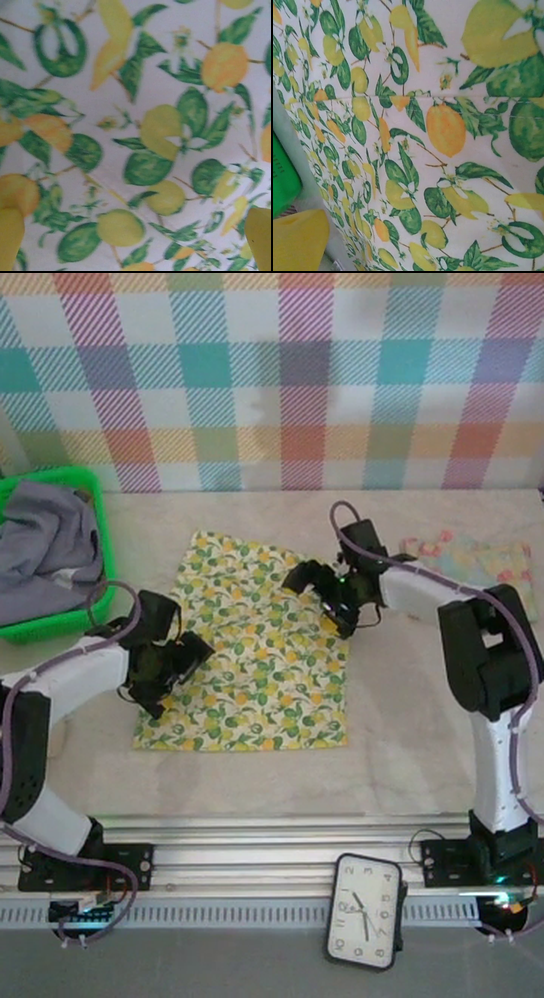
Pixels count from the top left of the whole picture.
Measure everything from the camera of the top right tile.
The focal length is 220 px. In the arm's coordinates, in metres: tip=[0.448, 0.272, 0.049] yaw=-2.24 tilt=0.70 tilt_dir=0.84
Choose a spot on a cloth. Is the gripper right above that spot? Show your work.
Cloth: at (442, 130)
Spot straight below the gripper: (476, 184)
Offset right in the picture ≈ -0.020 m
Offset up in the picture ≈ 0.027 m
Picture right, in the arm's axes = (cos(yaw), sin(yaw)) = (cos(-2.24), sin(-2.24)) = (-0.620, -0.784)
Picture up, in the arm's axes = (-sin(yaw), cos(yaw)) = (0.784, -0.620)
Move = offset right × picture right + offset up × picture up = -0.020 × (-0.620, -0.784) + 0.027 × (0.784, -0.620) = (0.034, -0.001) m
Target = tip + move = (0.448, 0.272) + (0.034, -0.001) = (0.482, 0.271) m
Length of the move = √(0.034² + (-0.001)²) = 0.034 m
Lined up (within 0.02 m)? 0.034 ≥ 0.02, so no
